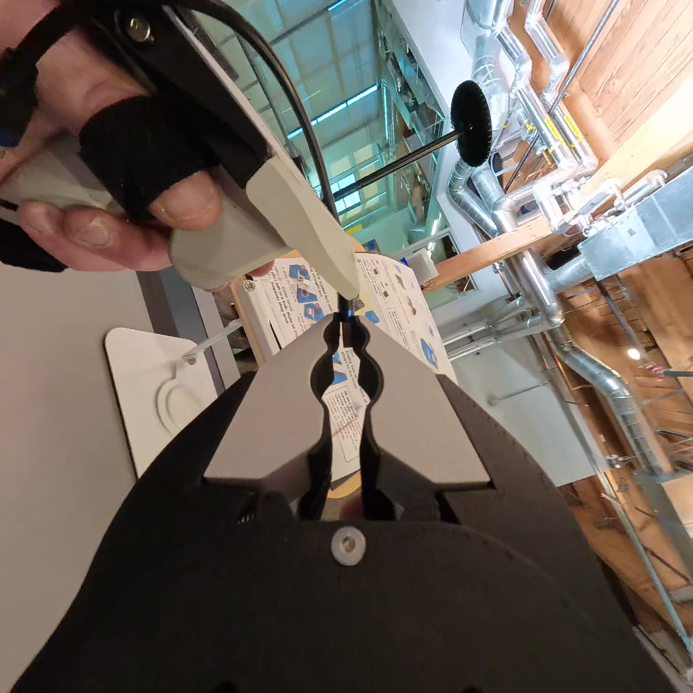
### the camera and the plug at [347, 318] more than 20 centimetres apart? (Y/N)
N

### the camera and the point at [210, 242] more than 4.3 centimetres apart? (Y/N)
Y

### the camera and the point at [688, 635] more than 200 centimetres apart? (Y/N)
Y

